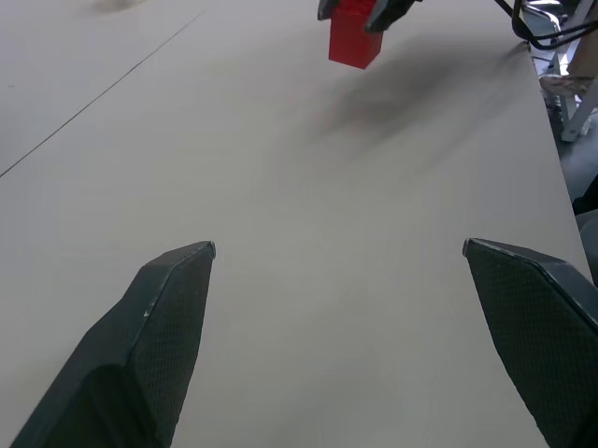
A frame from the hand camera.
As the crow flies, the surface at [483, 65] to the surface at [590, 307] is 361 mm.
Between the surface at [538, 423] and the surface at [567, 271], the distance is 31 mm.
The image puts the surface at [508, 316] at a depth of 82 mm.
Looking at the surface at [411, 135] and the surface at [590, 307], the one further back is the surface at [411, 135].
From where the picture was taken, the surface at [567, 271] is about 71 mm away.
The camera sees the surface at [483, 65] at a depth of 353 mm.
